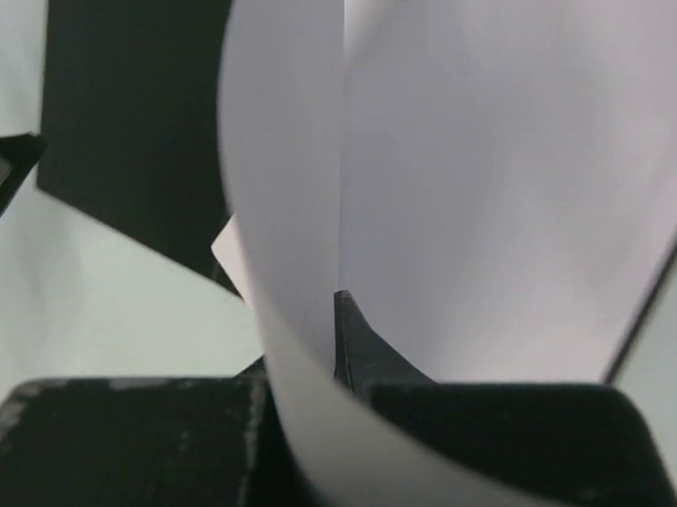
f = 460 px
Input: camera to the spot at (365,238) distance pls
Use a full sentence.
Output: The distance from the camera to the spot at (365,238) is 27.7 cm.
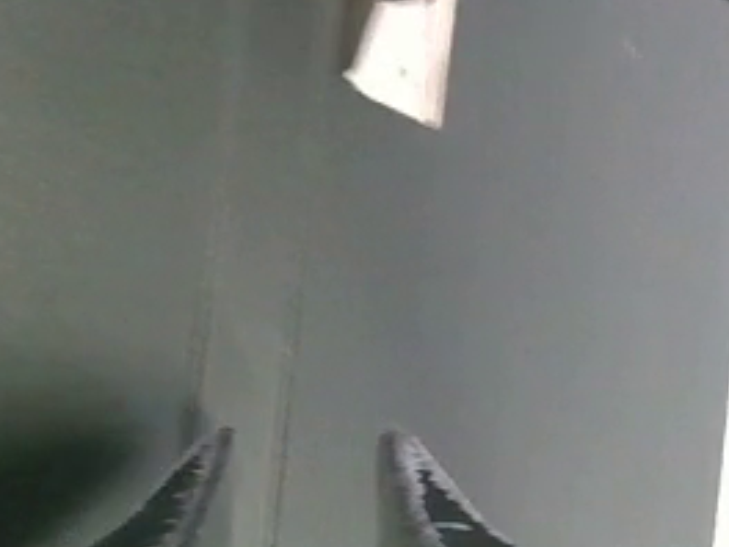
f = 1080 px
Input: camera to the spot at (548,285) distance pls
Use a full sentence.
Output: The distance from the camera to the spot at (548,285) is 24.1 cm.
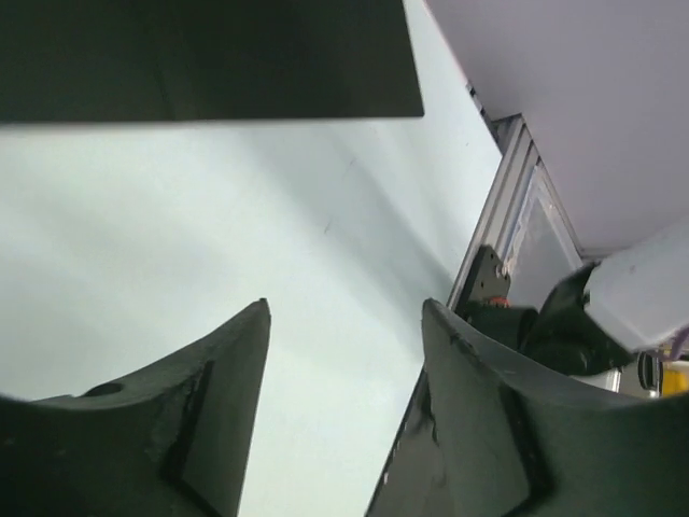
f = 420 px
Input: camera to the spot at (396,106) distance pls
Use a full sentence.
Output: The distance from the camera to the spot at (396,106) is 39.3 cm.
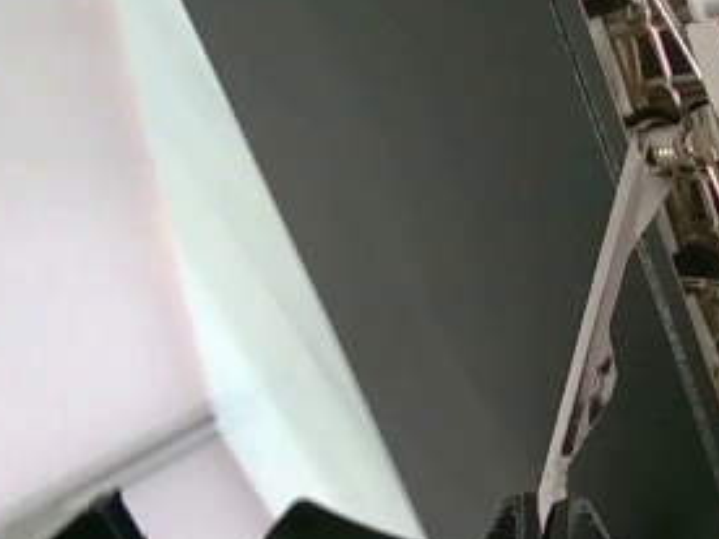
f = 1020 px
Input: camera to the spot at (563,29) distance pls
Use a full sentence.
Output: The distance from the camera to the spot at (563,29) is 18.2 cm.
